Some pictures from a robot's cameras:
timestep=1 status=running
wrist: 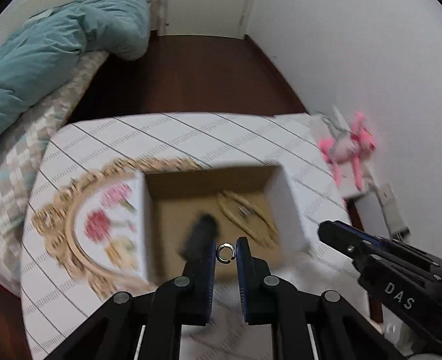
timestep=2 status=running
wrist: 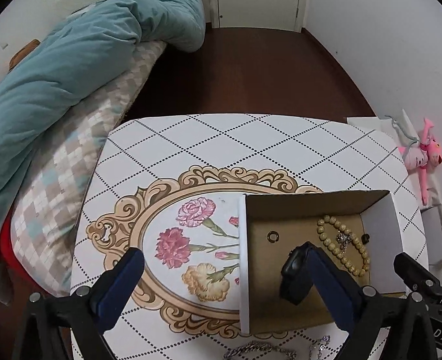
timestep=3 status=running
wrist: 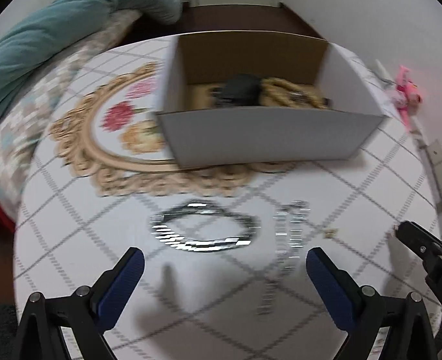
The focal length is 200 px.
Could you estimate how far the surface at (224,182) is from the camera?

17.0 centimeters.

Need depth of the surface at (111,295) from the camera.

6.6 centimeters.

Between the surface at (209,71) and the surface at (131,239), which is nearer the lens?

The surface at (131,239).

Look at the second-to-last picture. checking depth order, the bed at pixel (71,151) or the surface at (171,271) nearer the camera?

The surface at (171,271).

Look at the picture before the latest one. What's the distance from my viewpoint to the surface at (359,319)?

4.7 centimeters.

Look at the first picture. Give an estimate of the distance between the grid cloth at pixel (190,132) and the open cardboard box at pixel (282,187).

19.0 centimeters.

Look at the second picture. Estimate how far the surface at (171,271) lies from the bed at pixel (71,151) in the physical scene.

27.6 centimeters.

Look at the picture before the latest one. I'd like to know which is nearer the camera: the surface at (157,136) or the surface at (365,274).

The surface at (365,274).

